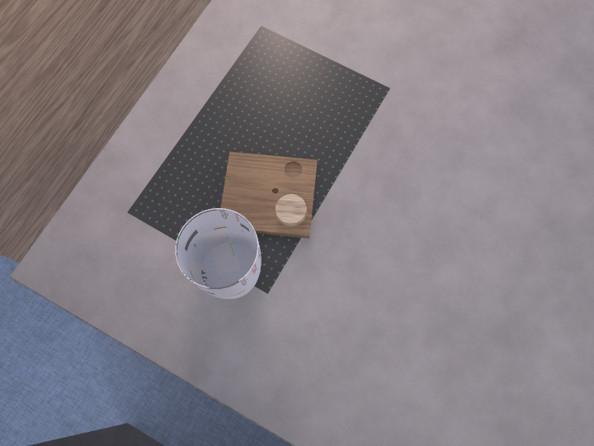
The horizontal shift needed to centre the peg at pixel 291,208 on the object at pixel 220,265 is 102 millimetres.
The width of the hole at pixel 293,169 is 22 millimetres.
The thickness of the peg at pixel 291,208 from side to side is 38 millimetres.
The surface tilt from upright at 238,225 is 2°.
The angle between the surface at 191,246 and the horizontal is 87°.
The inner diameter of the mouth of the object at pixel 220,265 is 82 millimetres.
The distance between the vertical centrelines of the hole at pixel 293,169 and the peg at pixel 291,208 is 57 millimetres.
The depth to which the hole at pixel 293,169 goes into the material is 5 millimetres.
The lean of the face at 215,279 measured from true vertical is 90°.
